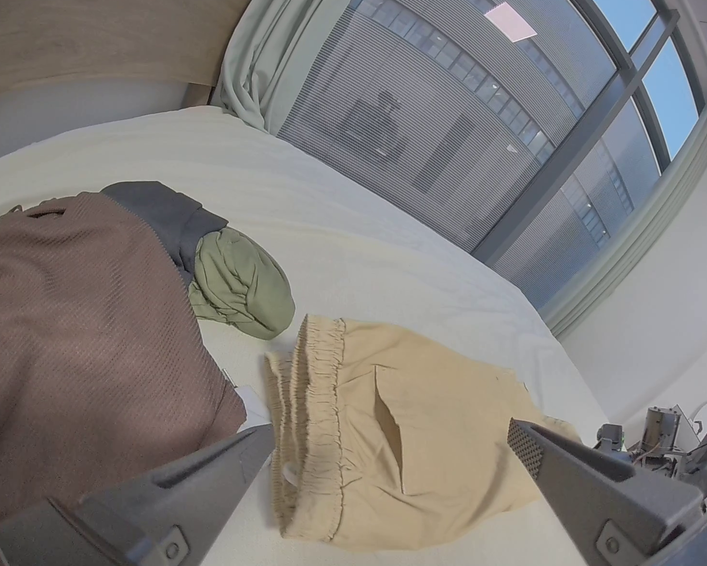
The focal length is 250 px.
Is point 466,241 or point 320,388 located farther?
point 466,241

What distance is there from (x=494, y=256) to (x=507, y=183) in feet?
1.43

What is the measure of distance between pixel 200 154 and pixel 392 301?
49.1cm

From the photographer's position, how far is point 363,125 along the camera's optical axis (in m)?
1.05

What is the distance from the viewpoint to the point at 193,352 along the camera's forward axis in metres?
0.16

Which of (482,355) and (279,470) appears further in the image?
(482,355)

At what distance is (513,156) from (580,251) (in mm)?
900

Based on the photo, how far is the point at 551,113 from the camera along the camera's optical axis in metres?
0.96

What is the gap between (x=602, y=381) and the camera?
123.4cm

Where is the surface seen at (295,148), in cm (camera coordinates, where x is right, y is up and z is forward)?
(-24.5, 54.7, 95.9)

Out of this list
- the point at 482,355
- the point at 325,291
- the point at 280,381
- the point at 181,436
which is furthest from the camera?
the point at 482,355

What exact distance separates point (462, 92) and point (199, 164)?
1.16m

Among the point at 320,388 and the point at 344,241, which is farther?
the point at 344,241

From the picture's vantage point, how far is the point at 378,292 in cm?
41.6

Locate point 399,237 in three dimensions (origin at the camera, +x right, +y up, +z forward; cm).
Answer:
(13.5, 13.8, 73.6)

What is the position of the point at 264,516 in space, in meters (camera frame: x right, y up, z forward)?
(-0.065, -0.153, 0.123)

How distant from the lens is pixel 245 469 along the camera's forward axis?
69 millimetres

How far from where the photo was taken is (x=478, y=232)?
140.5 centimetres

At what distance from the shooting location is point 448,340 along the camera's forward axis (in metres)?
0.42

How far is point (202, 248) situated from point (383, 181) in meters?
1.14

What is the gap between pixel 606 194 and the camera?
3.663ft

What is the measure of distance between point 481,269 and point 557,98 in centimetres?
109.0

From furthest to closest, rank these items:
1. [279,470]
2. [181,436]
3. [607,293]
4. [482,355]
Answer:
1. [607,293]
2. [482,355]
3. [279,470]
4. [181,436]
